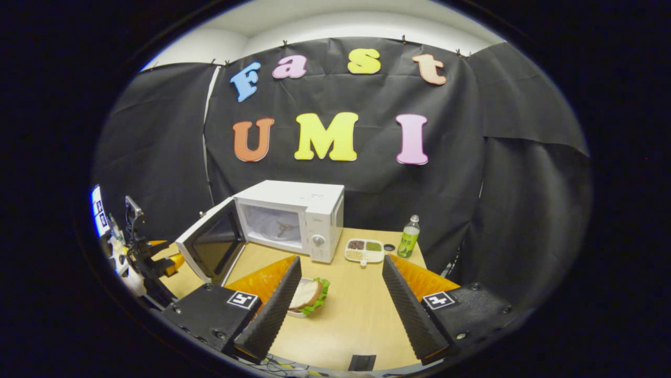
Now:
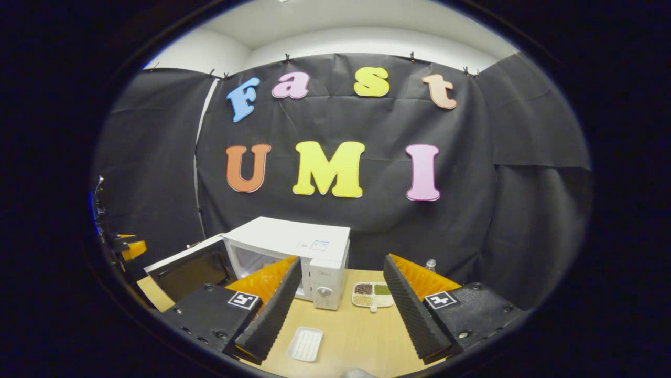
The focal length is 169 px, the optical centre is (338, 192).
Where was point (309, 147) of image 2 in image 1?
[308, 118]
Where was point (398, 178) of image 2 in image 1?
[388, 143]
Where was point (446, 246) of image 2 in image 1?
[437, 211]
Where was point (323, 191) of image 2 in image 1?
[321, 155]
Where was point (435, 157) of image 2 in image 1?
[424, 126]
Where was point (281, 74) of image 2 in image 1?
[280, 58]
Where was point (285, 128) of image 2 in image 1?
[287, 103]
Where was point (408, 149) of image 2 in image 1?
[398, 118]
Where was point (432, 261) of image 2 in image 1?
[415, 217]
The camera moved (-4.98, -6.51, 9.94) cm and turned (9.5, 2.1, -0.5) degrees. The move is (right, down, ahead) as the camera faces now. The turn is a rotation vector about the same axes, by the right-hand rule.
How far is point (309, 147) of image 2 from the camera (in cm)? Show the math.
In image 1: (308, 118)
Lens distortion: too large to triangulate
Estimated depth ≈ 83.5 cm
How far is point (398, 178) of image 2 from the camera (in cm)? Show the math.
In image 1: (388, 143)
Lens distortion: too large to triangulate
Estimated depth ≈ 76.8 cm
